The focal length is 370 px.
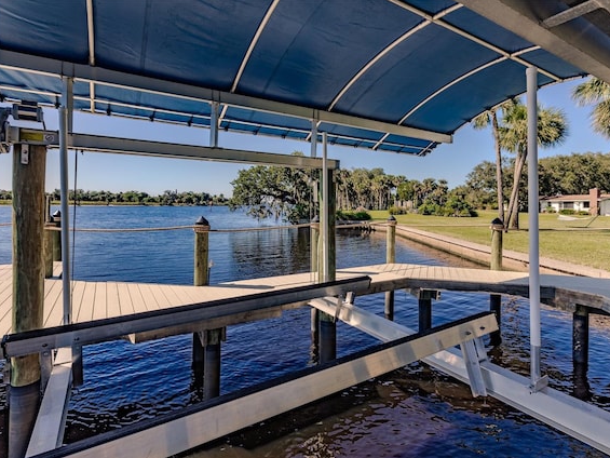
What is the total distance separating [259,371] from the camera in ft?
15.4

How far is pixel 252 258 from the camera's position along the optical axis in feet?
48.8

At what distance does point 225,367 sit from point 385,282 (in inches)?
100

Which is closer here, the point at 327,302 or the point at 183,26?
the point at 183,26

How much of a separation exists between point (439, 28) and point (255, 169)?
2877 cm

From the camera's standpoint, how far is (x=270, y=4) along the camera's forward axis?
251cm

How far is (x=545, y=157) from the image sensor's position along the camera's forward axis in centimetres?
4429

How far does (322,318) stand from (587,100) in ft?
42.1

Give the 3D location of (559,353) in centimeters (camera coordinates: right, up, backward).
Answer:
(355, -173, -502)

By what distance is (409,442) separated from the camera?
3.28 metres

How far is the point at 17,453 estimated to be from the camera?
2641 mm

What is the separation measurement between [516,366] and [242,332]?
405cm

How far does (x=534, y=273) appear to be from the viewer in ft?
7.74

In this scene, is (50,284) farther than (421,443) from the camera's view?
Yes

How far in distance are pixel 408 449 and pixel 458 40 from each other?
3.49m

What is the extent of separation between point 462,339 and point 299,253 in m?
13.6

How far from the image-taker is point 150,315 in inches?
112

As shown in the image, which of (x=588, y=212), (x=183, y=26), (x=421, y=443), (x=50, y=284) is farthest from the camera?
(x=588, y=212)

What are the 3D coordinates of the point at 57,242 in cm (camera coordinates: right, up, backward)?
(-421, -23, -638)

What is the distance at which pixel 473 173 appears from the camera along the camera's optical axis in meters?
46.9

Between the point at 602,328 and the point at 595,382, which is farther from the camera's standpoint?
the point at 602,328

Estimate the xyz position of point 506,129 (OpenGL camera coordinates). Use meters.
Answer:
(10.23, 5.06, -18.34)

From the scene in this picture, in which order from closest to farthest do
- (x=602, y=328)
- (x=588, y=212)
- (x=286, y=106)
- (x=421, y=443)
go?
(x=421, y=443)
(x=286, y=106)
(x=602, y=328)
(x=588, y=212)
